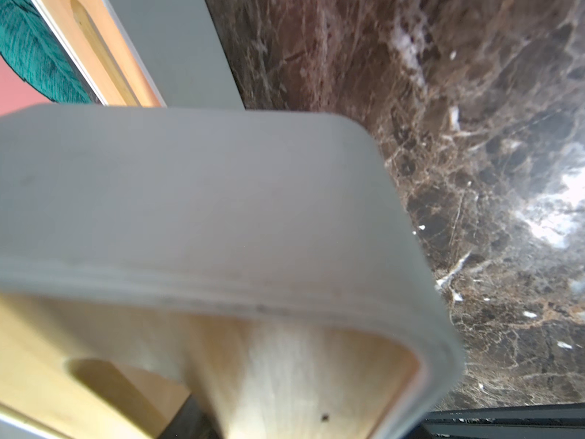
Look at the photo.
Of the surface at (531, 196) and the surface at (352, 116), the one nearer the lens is the surface at (531, 196).
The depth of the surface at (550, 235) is 0.12 m.
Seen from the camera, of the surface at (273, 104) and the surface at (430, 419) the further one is the surface at (430, 419).
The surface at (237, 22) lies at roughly 0.16 m from the camera.
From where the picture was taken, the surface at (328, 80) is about 0.15 m away.
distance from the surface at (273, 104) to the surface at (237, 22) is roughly 0.05 m
